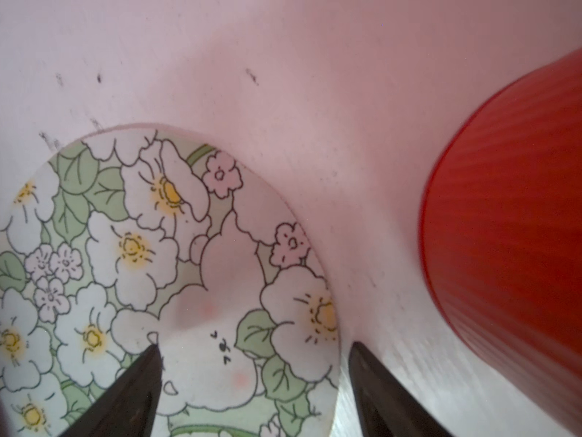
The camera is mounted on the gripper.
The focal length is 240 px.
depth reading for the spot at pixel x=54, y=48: 10.2 cm
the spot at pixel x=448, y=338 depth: 9.9 cm
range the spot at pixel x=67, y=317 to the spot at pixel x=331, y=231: 13.3 cm
